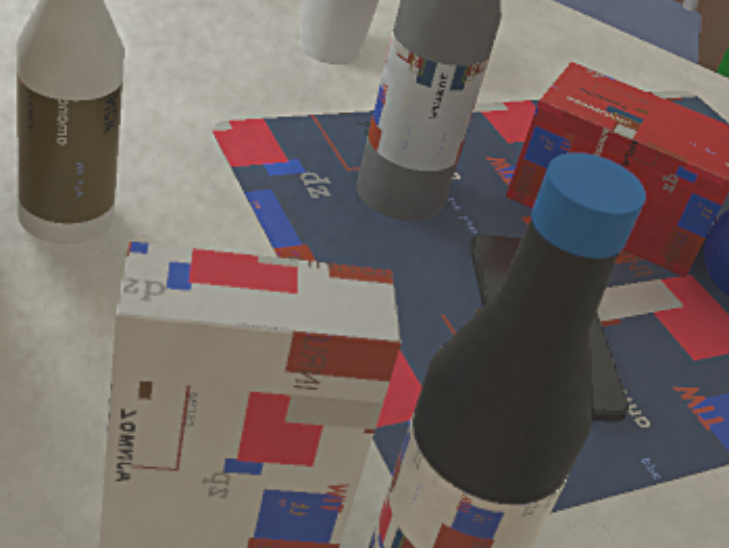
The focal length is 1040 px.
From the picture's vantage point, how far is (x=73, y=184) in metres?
0.561

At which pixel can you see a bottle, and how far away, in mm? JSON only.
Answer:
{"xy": [69, 103], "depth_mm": 527}

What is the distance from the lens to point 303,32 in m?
0.798

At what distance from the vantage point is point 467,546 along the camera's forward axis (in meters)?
0.378

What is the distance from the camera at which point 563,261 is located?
31.3 cm

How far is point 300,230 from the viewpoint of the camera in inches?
25.11

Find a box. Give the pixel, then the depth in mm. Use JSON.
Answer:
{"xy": [238, 426], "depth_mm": 363}

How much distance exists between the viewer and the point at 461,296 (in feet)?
2.034

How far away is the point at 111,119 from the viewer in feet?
1.807

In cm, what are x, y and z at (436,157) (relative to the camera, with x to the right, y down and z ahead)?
(4.4, -7.2, 63.6)

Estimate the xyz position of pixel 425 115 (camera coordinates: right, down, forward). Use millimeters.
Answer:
(37, -94, 615)

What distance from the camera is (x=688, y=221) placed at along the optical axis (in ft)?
2.152
